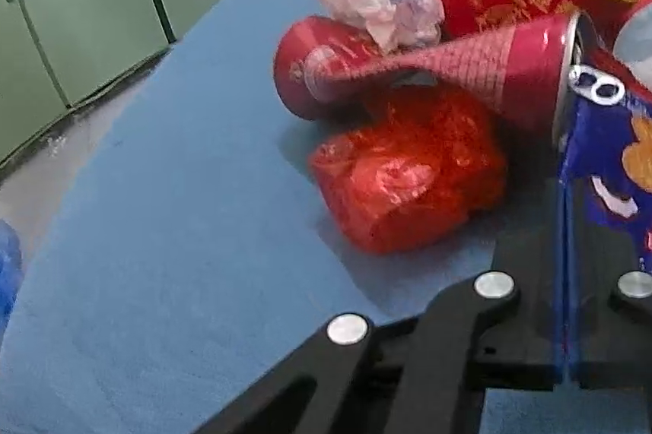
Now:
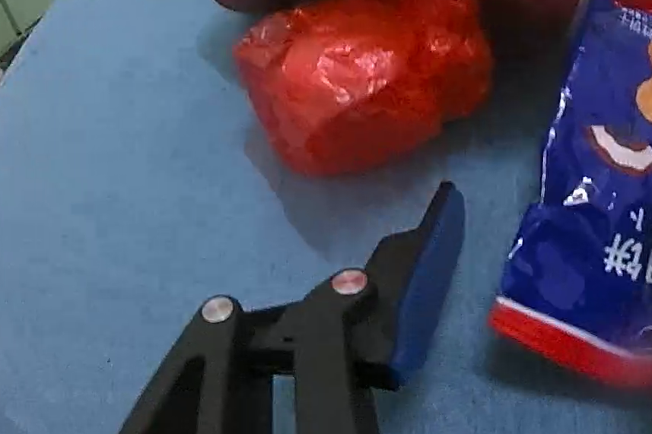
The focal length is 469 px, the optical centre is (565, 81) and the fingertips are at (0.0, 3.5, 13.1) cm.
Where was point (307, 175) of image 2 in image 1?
[370, 254]
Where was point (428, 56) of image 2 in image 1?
[455, 167]
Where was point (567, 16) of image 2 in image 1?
[548, 130]
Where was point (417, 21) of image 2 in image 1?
[445, 141]
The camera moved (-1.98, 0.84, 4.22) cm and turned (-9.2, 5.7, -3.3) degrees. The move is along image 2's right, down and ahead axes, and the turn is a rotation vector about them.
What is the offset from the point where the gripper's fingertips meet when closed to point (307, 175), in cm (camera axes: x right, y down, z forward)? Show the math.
In image 1: (370, 254)
Lens distortion: too large to triangulate
Estimated depth ≈ 11.9 cm
Right of the camera ≈ -7.5 cm
Down from the camera ≈ 2.7 cm
From the fingertips = (right, down, depth) - fingertips = (-7.5, 2.7, 11.9) - (0.0, 3.5, 13.1) = (-7.5, -0.8, -1.2) cm
Between the fingers? no
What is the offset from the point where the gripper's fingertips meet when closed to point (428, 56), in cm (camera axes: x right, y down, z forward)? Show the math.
In image 1: (455, 167)
Lens distortion: too large to triangulate
Estimated depth ≈ 11.2 cm
Right of the camera = (x - centre x) * depth / focal length = (428 - 565) * 11.2 / 469 = -3.3 cm
Down from the camera = (y - centre y) * depth / focal length = (56 - 81) * 11.2 / 469 = -0.6 cm
From the fingertips = (right, down, depth) - fingertips = (-3.3, -0.6, 11.2) - (0.0, 3.5, 13.1) = (-3.3, -4.1, -1.9) cm
Between the fingers? no
